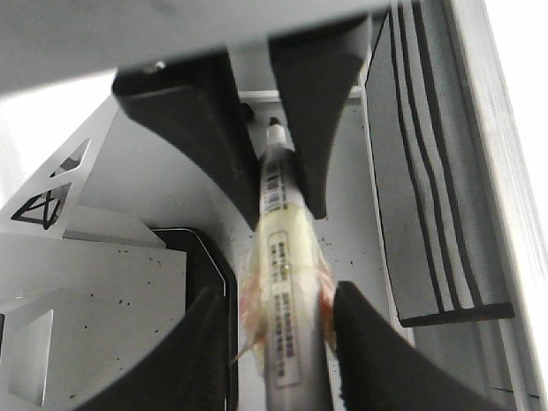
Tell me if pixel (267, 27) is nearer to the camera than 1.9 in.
No.
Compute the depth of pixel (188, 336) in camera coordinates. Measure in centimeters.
8.7 cm.
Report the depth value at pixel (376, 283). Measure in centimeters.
106.8 cm.
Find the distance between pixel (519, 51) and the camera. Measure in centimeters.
26.3 cm.
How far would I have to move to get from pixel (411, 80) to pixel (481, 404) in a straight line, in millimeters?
459 mm.
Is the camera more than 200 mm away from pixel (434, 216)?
Yes.
